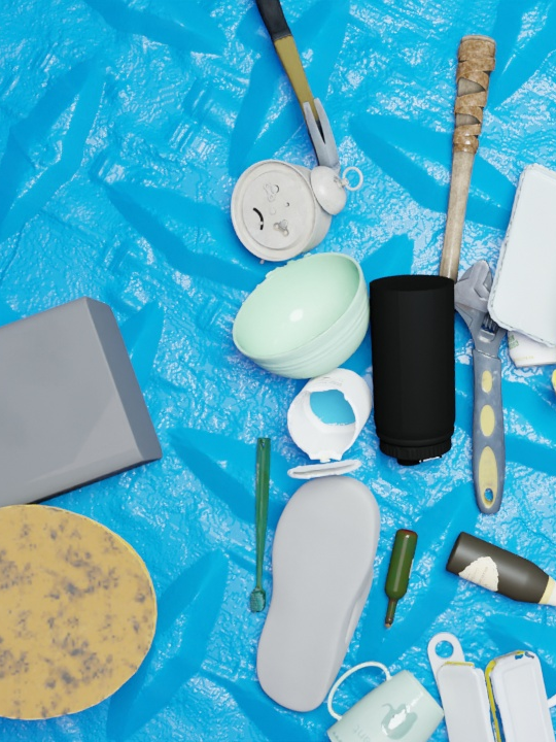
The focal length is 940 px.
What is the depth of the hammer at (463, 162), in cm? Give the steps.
Opposite edges: (479, 35), (452, 280)
Real size across the view ≈ 26.8 cm
Apparent size = sqrt((479 - 452)^2 + (280 - 35)^2) = 246 px
Depth = focal length * real size / apparent size = 940 * 26.8 / 246 = 102.4 cm
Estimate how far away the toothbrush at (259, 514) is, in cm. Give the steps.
Opposite edges: (262, 436), (257, 612)
Real size across the view ≈ 19.1 cm
Apparent size = sqrt((262 - 257)^2 + (612 - 436)^2) = 176 px
Depth = focal length * real size / apparent size = 940 * 19.1 / 176 = 102.0 cm
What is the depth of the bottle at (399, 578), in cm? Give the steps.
Opposite edges: (408, 529), (387, 627)
Real size across the view ≈ 10.8 cm
Apparent size = sqrt((408 - 387)^2 + (627 - 529)^2) = 100 px
Depth = focal length * real size / apparent size = 940 * 10.8 / 100 = 101.5 cm
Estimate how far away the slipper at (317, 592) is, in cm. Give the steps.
Opposite edges: (336, 475), (298, 712)
Real size across the view ≈ 25.4 cm
Apparent size = sqrt((336 - 298)^2 + (712 - 475)^2) = 240 px
Depth = focal length * real size / apparent size = 940 * 25.4 / 240 = 99.5 cm
